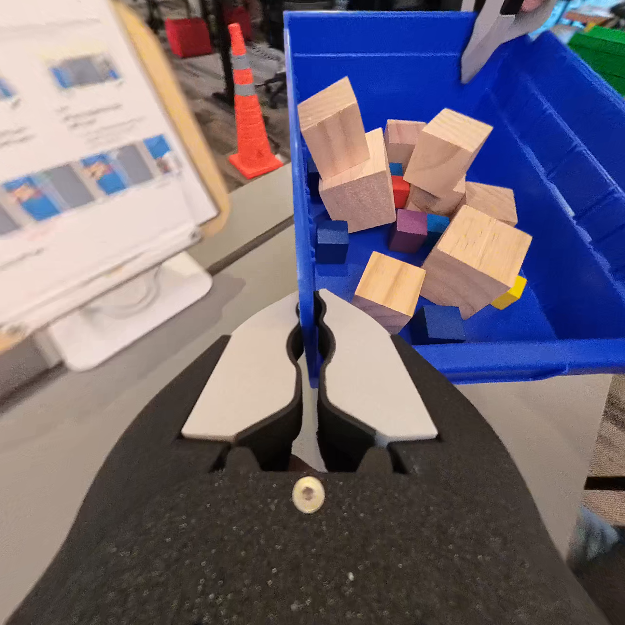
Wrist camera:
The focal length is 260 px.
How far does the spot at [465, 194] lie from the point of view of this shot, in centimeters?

21.4 cm

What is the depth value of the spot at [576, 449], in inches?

13.1 in

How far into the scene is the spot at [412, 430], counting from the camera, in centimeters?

6.4 cm

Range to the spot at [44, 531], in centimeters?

26.9 cm

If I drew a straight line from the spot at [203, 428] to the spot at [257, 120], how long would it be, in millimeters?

2048 mm

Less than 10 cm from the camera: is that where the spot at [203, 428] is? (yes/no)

yes

